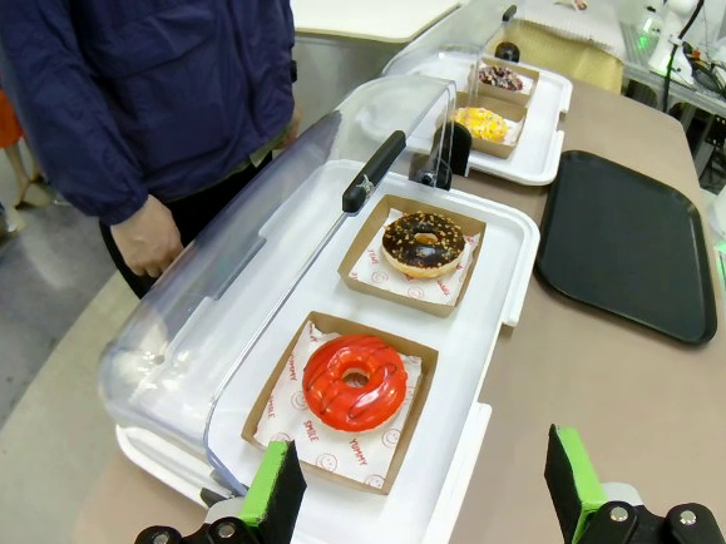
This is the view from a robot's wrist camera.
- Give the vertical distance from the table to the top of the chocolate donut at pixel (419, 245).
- 0.036 metres
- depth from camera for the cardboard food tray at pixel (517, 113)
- 0.760 metres
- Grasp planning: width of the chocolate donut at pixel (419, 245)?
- 0.092 metres
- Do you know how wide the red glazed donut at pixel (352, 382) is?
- 0.087 metres
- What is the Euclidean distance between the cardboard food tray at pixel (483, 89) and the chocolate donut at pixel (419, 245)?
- 0.468 metres
